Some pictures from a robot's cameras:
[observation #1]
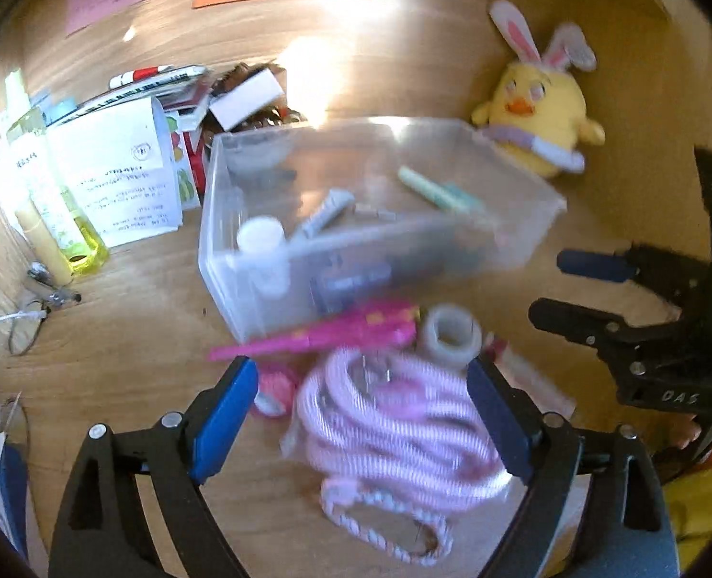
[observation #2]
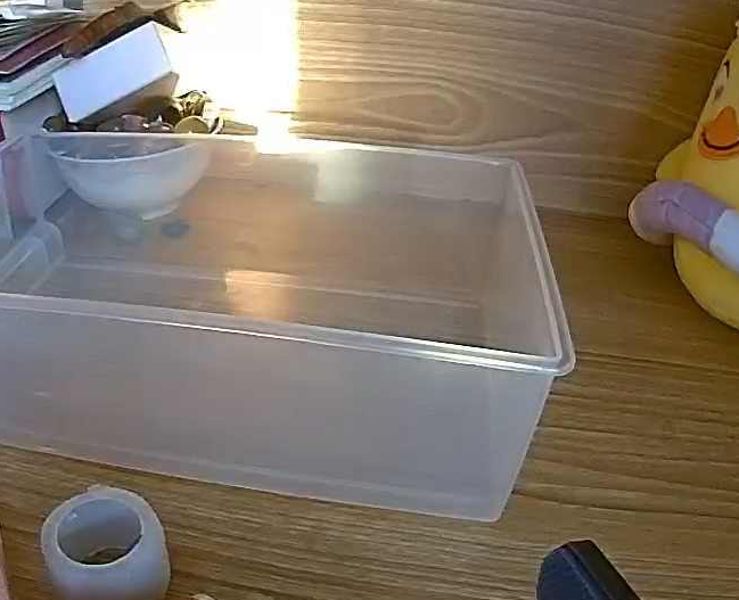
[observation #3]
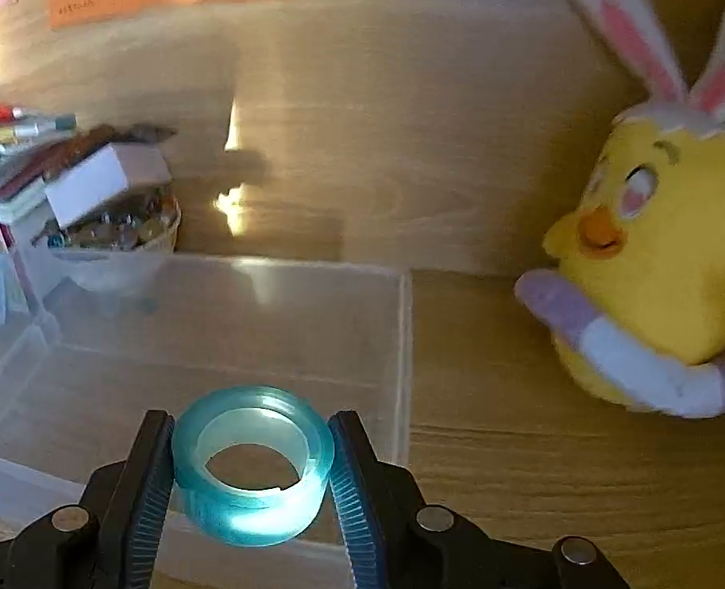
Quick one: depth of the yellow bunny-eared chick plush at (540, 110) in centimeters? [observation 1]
26.7 cm.
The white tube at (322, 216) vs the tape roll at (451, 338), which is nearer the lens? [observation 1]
The tape roll.
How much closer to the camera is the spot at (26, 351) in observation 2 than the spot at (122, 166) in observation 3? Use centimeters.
8.6 cm.
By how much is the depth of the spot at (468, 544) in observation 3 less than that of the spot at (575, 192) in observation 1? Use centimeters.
28.4 cm.
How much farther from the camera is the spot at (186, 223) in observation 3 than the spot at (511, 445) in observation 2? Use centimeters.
17.9 cm.
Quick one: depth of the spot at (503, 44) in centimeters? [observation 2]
41.0 cm.
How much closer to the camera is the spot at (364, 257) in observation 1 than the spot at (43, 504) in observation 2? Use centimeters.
6.8 cm.
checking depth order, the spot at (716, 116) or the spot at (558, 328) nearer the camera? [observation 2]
The spot at (558, 328).
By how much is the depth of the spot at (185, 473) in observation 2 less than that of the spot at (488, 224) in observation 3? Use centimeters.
13.0 cm.
